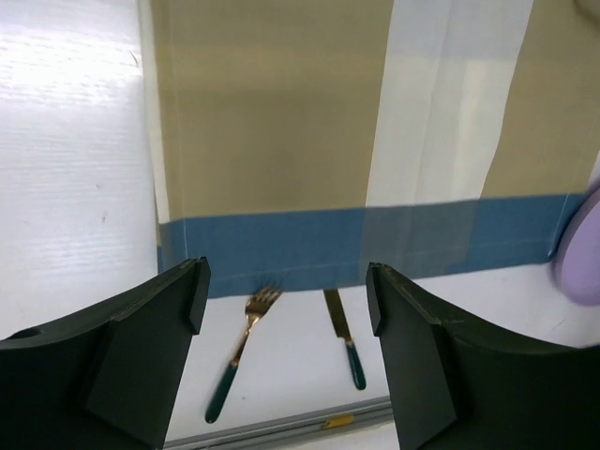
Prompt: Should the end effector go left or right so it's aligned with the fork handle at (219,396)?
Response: left

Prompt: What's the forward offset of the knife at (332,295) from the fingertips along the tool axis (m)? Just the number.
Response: 0.111

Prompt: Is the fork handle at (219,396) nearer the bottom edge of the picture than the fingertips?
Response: yes

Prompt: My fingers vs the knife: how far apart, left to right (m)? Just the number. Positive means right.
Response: +0.039

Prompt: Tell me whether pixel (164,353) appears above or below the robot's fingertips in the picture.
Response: below

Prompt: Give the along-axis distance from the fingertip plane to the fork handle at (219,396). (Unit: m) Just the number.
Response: 0.029

